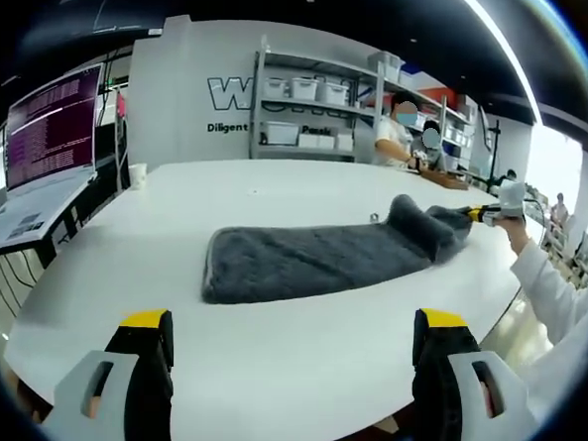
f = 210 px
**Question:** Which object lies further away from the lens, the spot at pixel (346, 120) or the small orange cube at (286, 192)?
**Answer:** small orange cube not visible

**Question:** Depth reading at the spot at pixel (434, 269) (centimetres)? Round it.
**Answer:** 32

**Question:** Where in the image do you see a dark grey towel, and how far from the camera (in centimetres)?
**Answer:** (317, 258), 32 centimetres

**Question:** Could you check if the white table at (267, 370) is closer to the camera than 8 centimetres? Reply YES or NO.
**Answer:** NO

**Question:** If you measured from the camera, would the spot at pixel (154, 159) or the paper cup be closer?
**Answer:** paper cup

